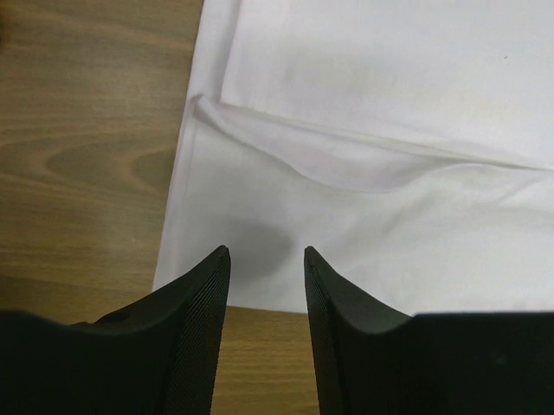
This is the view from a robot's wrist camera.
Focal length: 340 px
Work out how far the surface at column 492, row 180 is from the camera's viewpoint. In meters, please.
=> 0.175 m
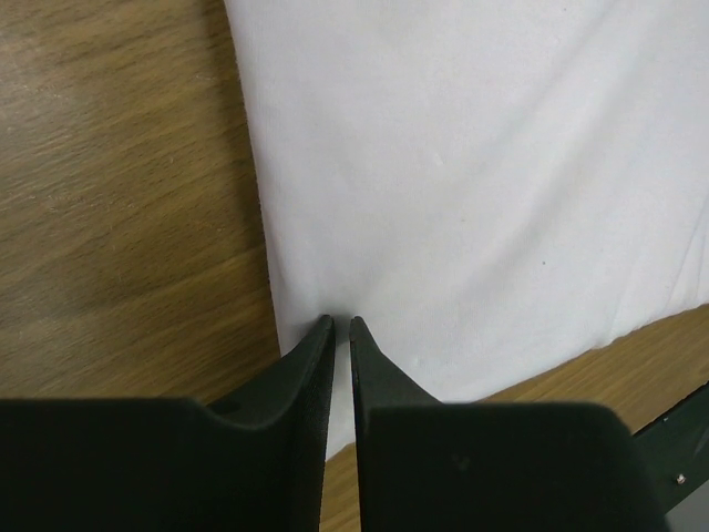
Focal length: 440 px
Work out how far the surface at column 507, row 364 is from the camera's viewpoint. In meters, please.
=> 0.180 m
